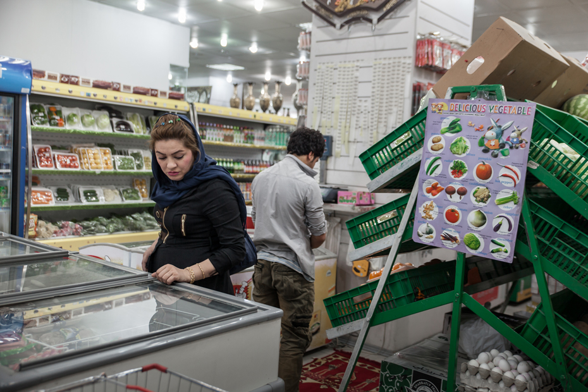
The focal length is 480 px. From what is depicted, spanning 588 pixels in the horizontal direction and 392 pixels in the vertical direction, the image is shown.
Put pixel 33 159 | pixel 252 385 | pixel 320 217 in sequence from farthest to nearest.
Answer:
1. pixel 33 159
2. pixel 320 217
3. pixel 252 385

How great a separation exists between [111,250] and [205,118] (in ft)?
12.2

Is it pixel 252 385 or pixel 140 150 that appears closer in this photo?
pixel 252 385

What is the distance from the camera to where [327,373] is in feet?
12.5

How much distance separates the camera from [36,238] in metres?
4.79

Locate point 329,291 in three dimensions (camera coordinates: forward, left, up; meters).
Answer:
(4.41, -0.32, -0.88)

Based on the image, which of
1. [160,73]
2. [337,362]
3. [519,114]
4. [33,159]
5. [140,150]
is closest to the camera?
[519,114]

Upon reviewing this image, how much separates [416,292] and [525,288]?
4634 mm

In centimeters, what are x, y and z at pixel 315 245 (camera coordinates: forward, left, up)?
(326, -14, -33)

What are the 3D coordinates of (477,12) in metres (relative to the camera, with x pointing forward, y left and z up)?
(7.66, -2.93, 2.93)

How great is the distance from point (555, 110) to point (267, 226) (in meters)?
1.77

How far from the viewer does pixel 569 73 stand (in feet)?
9.28

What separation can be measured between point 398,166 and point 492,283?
973mm

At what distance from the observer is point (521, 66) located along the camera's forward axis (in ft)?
8.13

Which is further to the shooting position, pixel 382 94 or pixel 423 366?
pixel 382 94

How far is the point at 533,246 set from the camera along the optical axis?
215cm

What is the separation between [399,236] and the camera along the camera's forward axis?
256 centimetres

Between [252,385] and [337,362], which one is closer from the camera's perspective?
[252,385]

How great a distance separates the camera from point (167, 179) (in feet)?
7.02

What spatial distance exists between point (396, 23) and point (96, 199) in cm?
367

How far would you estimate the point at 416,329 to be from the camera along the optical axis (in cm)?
429

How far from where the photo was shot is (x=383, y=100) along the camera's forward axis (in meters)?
4.35

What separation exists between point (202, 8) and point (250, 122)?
2174 millimetres
